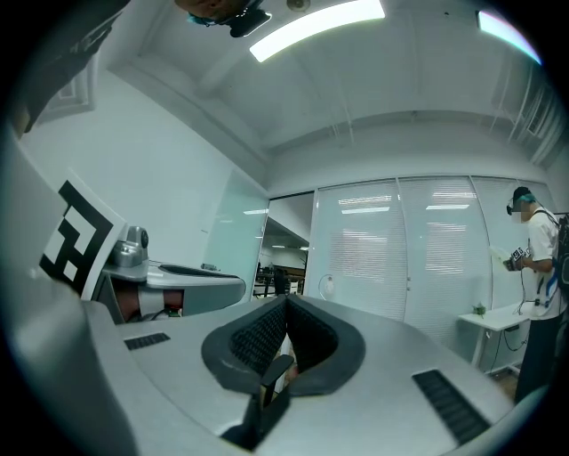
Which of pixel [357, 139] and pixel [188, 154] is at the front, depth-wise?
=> pixel [188, 154]
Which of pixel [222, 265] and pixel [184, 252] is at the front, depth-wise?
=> pixel [184, 252]
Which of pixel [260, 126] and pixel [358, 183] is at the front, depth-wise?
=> pixel [358, 183]
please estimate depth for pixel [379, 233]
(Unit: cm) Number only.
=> 125
